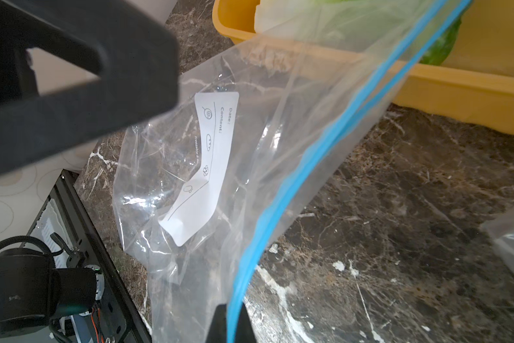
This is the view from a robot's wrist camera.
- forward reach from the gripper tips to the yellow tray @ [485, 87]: 7.5 cm
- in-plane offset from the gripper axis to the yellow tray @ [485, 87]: 14.6 cm right; 8.2 cm up
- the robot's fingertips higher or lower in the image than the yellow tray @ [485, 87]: lower
